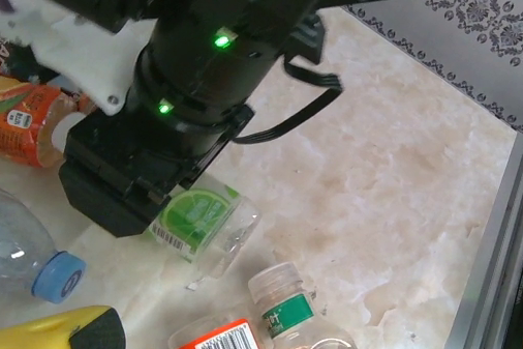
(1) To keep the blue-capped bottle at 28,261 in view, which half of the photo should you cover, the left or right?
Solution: Right
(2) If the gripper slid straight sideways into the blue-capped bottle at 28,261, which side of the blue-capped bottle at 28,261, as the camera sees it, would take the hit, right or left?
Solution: Right
